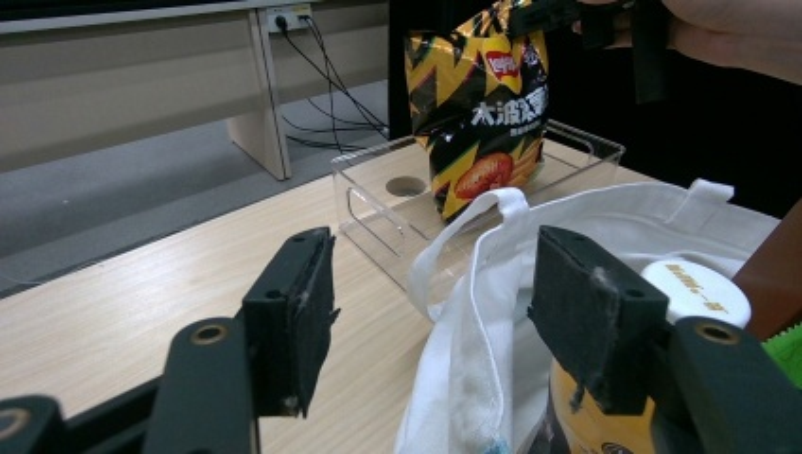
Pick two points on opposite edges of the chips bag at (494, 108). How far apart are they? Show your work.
Physical size ≈ 13.1 cm
Edges: (410, 119), (547, 102)
Apparent size = sqrt((547 - 410)^2 + (119 - 102)^2) = 138 px
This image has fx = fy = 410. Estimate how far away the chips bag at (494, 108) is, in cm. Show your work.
Distance from the camera = focal length * physical size / apparent size = 410 * 13.1 / 138 = 38.9 cm
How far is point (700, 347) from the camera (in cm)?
6.3
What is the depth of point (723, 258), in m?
0.282
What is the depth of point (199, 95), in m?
1.408
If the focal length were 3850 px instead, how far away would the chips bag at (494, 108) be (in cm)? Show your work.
Distance from the camera = focal length * physical size / apparent size = 3850 * 13.1 / 138 = 365.5 cm
